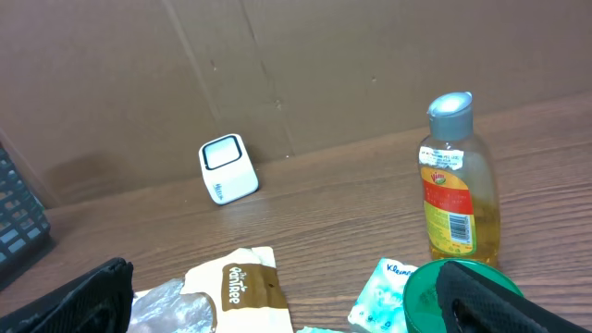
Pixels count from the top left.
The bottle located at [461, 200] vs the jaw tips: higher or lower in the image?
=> Higher.
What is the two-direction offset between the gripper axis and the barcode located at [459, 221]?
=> 13.9 centimetres to the right, 7.7 centimetres down.
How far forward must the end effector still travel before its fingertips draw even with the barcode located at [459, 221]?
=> Approximately 13.9 centimetres.
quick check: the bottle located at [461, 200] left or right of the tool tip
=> Right.
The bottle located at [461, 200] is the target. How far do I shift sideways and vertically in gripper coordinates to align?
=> 13.5 centimetres to the right, 5.5 centimetres down.
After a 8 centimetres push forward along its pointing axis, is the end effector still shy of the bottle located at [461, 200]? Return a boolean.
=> True
